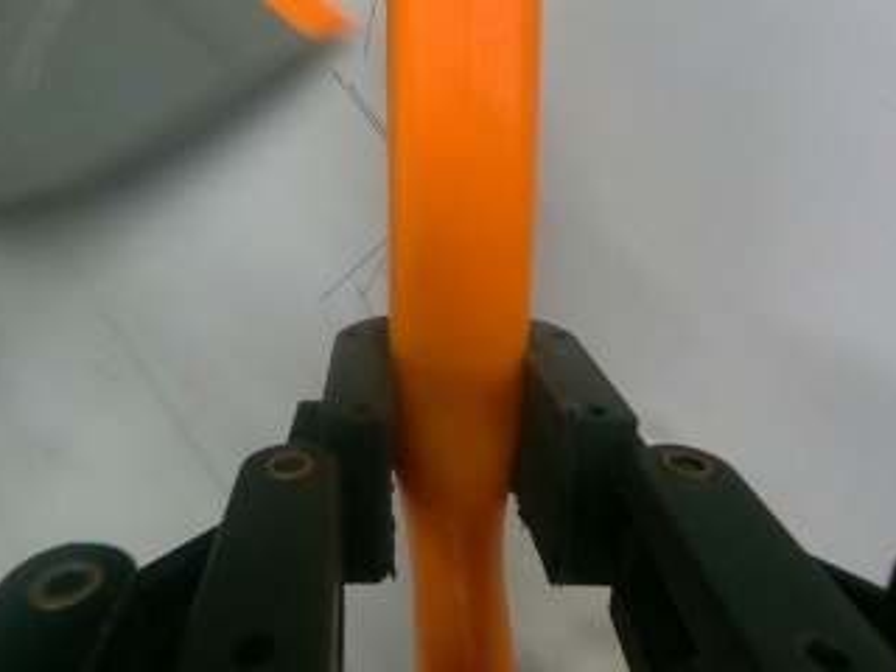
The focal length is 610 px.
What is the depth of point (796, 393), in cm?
13.2
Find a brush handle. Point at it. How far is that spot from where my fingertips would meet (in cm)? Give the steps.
Where the fingertips would meet: pixel (444, 370), depth ≈ 11.2 cm
Brush handle: pixel (463, 211), depth ≈ 8.6 cm
Forward = object depth - fingertip depth = 8.6 - 11.2 = -2.6 cm
Right of the fingertips ≈ 0.1 cm
Down from the fingertips ≈ -2.4 cm
Distance = √(forward² + right² + down²) = √((-2.6)² + 0.1² + (-2.4)²) = 3.5 cm
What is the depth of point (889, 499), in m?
0.122
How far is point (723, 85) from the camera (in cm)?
15.6
